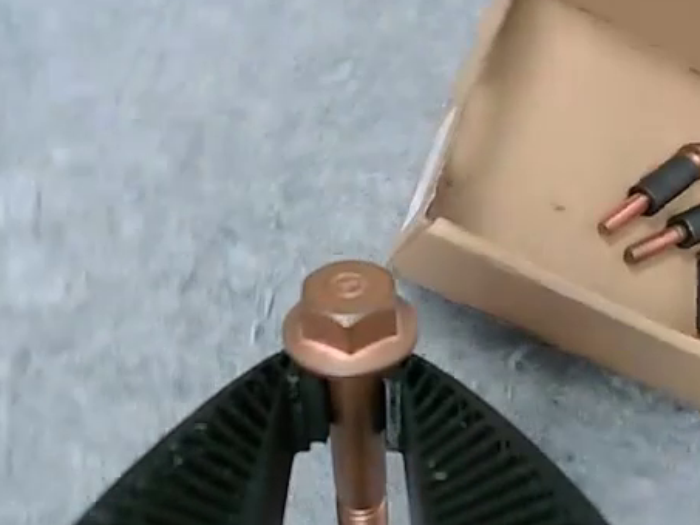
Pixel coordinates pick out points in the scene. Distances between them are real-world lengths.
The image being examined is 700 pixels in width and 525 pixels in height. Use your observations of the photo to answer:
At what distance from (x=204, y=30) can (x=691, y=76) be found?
0.247 meters

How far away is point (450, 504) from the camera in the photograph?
9.1 centimetres

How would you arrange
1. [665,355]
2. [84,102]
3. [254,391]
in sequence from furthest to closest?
[84,102]
[665,355]
[254,391]

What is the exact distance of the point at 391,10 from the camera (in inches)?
13.62

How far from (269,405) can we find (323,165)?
8.40 inches

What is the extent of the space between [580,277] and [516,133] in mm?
75

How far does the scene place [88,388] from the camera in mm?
282

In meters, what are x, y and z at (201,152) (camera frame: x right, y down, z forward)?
(-0.066, -0.049, 0.313)

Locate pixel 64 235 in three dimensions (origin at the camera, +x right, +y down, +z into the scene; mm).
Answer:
(-118, -11, 297)

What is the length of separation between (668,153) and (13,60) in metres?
0.309

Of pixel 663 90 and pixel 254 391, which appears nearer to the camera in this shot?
pixel 254 391

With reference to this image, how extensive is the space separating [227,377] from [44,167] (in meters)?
0.119

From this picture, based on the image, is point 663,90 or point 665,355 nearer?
point 665,355

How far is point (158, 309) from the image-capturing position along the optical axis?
29.3 cm

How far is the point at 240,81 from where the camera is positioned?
324 mm

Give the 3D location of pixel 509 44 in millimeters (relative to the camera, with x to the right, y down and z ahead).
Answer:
(79, -109, 346)

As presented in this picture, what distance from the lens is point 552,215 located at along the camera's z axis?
0.323 meters

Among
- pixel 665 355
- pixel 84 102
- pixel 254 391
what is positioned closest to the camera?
pixel 254 391

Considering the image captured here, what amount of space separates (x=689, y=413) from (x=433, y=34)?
21.7cm

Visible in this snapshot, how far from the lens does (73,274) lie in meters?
0.293

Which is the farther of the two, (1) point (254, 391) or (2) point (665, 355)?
(2) point (665, 355)

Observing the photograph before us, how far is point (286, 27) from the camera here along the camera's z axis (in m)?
0.334

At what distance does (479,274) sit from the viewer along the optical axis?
24.9 centimetres
